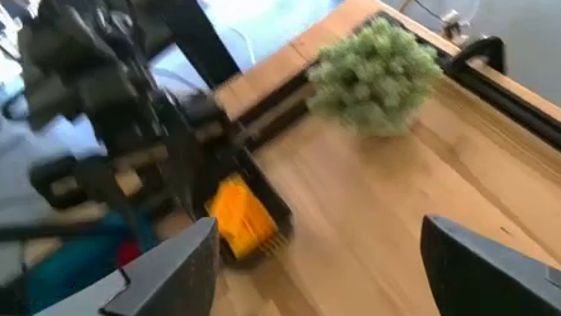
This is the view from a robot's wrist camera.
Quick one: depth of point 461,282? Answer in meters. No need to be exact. It's roughly 0.09 m from the lens.
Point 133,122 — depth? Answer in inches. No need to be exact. The camera is 16 in from point 133,122.
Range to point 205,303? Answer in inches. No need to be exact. The depth is 4 in.
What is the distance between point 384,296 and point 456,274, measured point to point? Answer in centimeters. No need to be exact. approx 38 cm
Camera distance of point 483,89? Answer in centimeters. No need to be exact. Point 483,89 sits about 53 cm away.
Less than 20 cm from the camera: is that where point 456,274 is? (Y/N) Y
